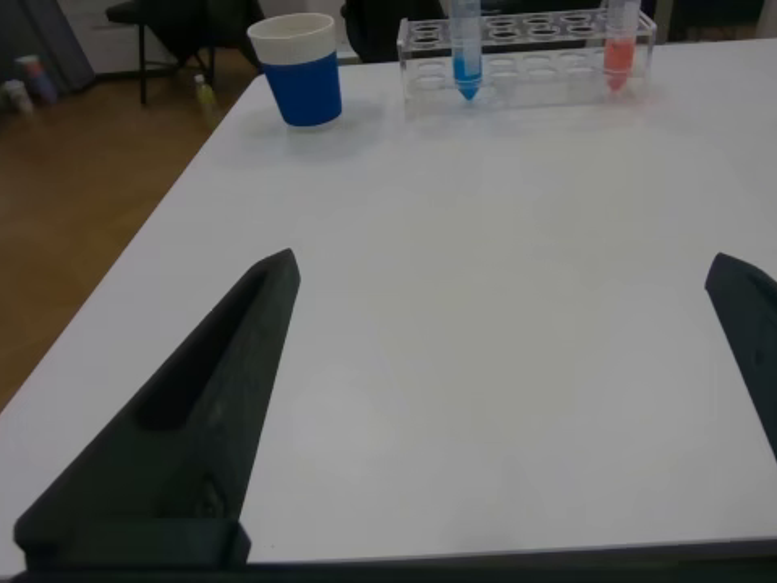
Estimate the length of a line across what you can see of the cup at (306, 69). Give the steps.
Physical size: about 6.5 cm
Edges: (264, 73), (337, 67)
Size in pixels = sqrt((337 - 264)^2 + (73 - 67)^2) = 73 px
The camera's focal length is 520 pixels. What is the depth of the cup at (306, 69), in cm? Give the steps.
Distance from the camera = focal length * physical size / size in pixels = 520 * 6.5 / 73 = 46.3 cm
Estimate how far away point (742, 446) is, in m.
0.241
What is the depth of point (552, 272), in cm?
33.6
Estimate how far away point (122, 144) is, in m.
2.173
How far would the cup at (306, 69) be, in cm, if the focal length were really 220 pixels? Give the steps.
Distance from the camera = focal length * physical size / size in pixels = 220 * 6.5 / 73 = 19.6 cm
